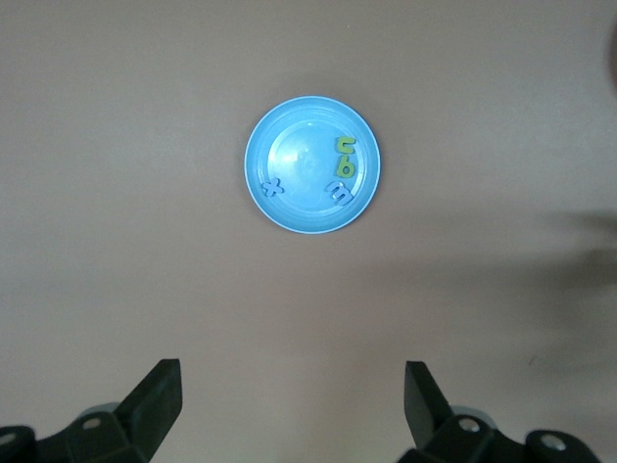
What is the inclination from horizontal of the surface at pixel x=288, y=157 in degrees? 2
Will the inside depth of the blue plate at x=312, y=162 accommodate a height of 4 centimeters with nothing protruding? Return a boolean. False
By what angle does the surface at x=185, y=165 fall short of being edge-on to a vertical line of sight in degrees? 90
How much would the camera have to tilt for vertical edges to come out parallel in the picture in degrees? 81
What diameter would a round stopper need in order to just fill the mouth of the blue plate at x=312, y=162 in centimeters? 19
